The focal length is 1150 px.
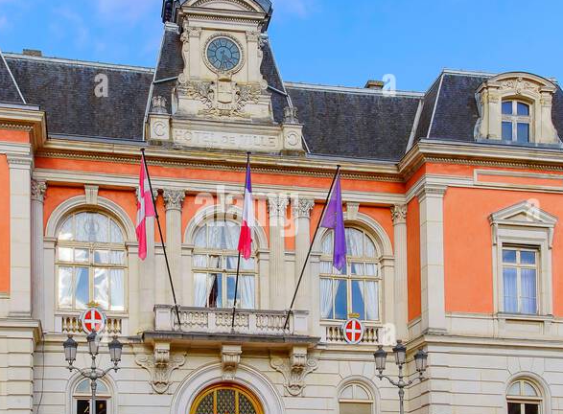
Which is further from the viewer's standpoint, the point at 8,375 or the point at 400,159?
the point at 400,159

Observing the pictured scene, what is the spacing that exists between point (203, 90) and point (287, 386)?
943 cm

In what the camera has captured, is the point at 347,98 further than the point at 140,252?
Yes

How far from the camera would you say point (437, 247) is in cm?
3420

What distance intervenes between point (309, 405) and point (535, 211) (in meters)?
9.15

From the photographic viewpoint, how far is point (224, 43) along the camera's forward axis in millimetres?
35997

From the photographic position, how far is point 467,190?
35.1m

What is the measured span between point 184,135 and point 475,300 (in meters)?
10.1

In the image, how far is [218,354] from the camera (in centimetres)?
3389

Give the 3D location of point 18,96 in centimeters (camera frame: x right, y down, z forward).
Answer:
(-756, -319, 3292)

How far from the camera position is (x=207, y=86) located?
35.5 meters

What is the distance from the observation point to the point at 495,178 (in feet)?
116

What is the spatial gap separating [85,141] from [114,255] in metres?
3.52

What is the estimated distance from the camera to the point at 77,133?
1384 inches

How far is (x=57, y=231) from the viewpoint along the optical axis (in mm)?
33844

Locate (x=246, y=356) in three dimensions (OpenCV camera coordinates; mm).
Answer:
(-1060, 4483, 34072)

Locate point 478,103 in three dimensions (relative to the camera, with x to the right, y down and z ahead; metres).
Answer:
(6.25, -3.30, 36.89)

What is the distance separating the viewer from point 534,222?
116 ft

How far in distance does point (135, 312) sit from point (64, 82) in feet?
26.3

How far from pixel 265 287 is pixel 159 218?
3.88m
